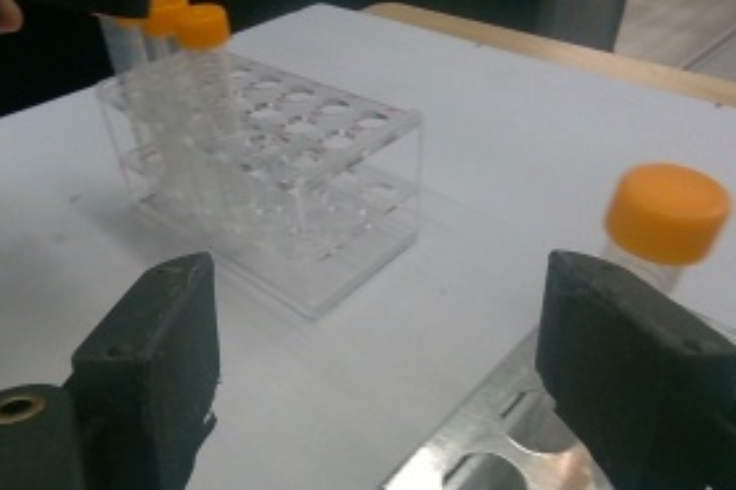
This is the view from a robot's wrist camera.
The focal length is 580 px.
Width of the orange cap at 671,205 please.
2.0 centimetres.
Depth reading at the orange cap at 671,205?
10.8 centimetres.
